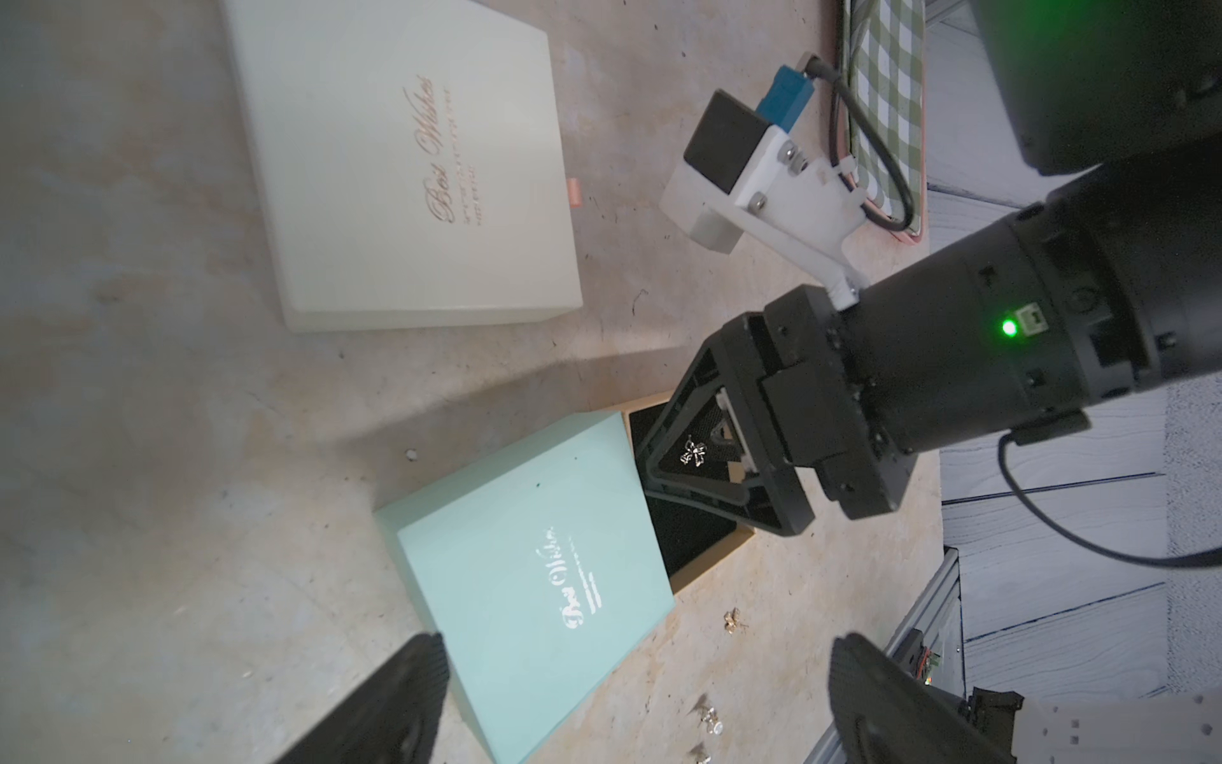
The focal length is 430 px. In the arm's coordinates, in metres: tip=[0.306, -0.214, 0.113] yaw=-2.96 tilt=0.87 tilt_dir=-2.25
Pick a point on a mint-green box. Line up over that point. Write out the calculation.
Mint-green box: at (529, 549)
Going straight down, the gripper lands at: (499, 575)
Gap right in the image ≈ 0.010 m
Gap up in the image ≈ 0.006 m
Image right, in the arm's axes = (cos(yaw), sin(yaw)) = (cos(-2.96), sin(-2.96)) = (-0.984, -0.181)
Image up, in the arm's axes = (-sin(yaw), cos(yaw)) = (0.181, -0.984)
Move = gap right × image right + gap up × image up = 0.010 × (-0.984, -0.181) + 0.006 × (0.181, -0.984) = (-0.009, -0.008) m
New position = tip + move = (0.306, -0.214) + (-0.009, -0.008) = (0.297, -0.222) m
Distance to move = √((-0.009)² + (-0.008)²) = 0.012 m
Already lined up (within 0.02 m)? 0.012 < 0.02, so yes
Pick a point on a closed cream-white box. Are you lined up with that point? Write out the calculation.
Closed cream-white box: at (396, 167)
Going straight down, the gripper lands at: (499, 575)
Gap right in the image ≈ -0.034 m
Gap up in the image ≈ 0.117 m
Image right, in the arm's axes = (cos(yaw), sin(yaw)) = (cos(-2.96), sin(-2.96)) = (-0.984, -0.181)
Image up, in the arm's axes = (-sin(yaw), cos(yaw)) = (0.181, -0.984)
Move = gap right × image right + gap up × image up = -0.034 × (-0.984, -0.181) + 0.117 × (0.181, -0.984) = (0.055, -0.109) m
New position = tip + move = (0.306, -0.214) + (0.055, -0.109) = (0.361, -0.323) m
Distance to move = √(0.055² + (-0.109)²) = 0.122 m
Lined up (within 0.02 m)? 0.122 ≥ 0.02, so no
